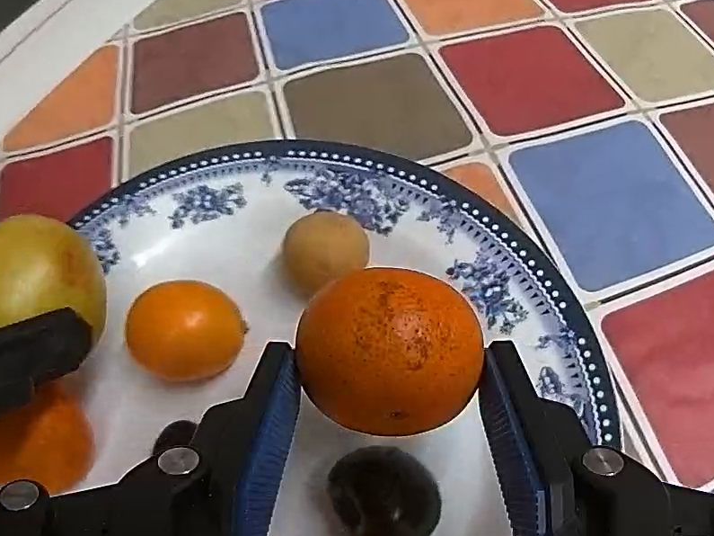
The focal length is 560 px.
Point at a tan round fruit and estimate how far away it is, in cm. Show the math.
Pixel: (325, 251)
Endpoints: (283, 271), (360, 226)
Apparent span = sqrt((360 - 283)^2 + (271 - 226)^2) = 89 px
Real span: about 2.9 cm
Distance from the camera = focal length * real span / apparent span = 560 * 2.9 / 89 = 18.2 cm
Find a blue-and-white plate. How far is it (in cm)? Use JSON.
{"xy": [552, 309], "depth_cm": 16.3}
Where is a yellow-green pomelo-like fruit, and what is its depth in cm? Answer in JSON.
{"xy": [33, 278], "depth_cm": 12.5}
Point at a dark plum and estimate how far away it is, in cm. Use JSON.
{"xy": [383, 500], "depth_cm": 12.0}
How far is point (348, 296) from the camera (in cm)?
11.3
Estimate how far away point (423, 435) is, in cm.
15.2
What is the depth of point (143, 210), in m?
0.20
